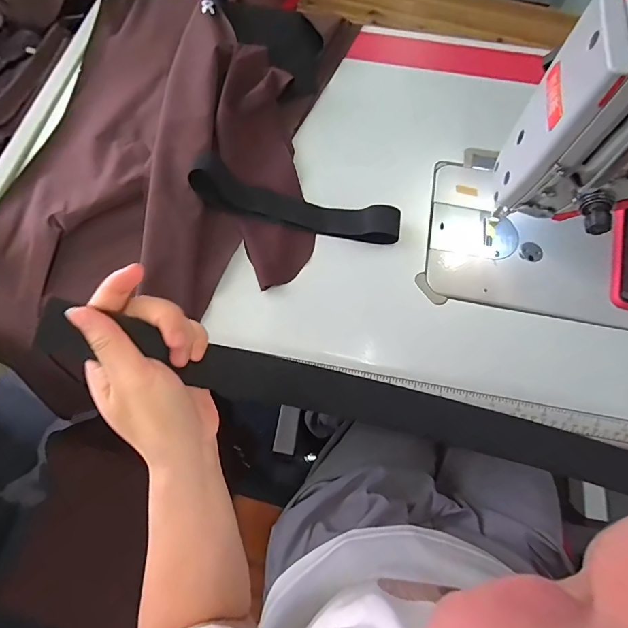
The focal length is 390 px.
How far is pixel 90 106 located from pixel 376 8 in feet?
2.833

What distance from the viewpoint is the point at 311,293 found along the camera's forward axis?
41.6 centimetres

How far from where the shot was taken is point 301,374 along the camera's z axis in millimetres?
301

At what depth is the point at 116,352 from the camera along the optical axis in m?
0.235

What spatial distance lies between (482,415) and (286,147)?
1.206 ft

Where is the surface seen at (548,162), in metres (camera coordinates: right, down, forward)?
(0.180, -0.117, 0.307)

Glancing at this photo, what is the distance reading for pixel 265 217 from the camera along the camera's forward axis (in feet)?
1.434

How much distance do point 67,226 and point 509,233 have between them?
1.589ft

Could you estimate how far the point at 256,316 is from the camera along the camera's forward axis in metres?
0.405

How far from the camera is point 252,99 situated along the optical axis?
0.477 meters

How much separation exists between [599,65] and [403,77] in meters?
0.317

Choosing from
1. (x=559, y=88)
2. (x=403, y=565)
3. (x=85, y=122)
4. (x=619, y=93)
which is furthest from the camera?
(x=85, y=122)

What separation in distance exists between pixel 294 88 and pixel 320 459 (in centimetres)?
52.8

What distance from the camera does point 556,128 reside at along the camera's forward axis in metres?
0.287

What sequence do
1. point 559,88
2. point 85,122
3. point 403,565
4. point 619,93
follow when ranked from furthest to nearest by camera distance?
point 85,122 → point 403,565 → point 559,88 → point 619,93

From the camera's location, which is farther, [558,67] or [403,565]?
[403,565]

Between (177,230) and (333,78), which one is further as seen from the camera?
(333,78)

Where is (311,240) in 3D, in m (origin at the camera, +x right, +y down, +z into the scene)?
(-0.003, -0.082, 0.442)

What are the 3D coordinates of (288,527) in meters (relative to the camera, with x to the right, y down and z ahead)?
(-0.032, 0.266, 0.488)

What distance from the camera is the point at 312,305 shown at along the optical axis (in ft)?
1.349

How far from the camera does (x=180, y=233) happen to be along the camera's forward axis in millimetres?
411

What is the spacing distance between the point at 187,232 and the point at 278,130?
0.182m

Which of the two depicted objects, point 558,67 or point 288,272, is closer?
point 558,67
